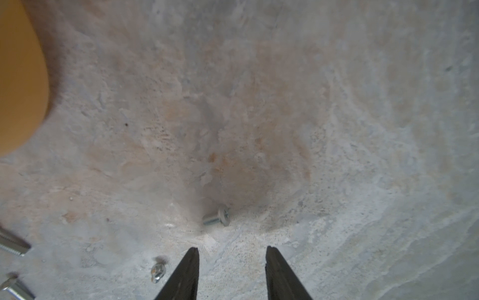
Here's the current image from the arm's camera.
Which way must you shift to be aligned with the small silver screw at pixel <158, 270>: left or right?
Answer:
left
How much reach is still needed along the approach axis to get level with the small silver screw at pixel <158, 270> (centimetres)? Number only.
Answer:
0.9
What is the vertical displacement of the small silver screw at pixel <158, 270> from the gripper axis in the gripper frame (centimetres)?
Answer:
down 2.9
